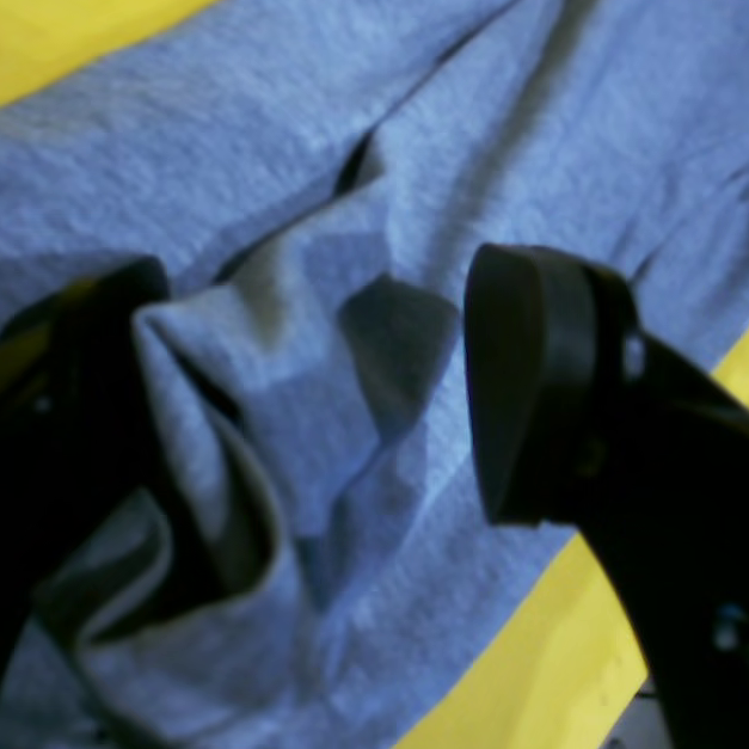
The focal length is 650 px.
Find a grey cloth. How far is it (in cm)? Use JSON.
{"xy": [572, 84], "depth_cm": 18.8}
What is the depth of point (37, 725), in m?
0.111
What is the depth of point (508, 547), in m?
0.185
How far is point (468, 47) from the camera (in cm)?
18.0
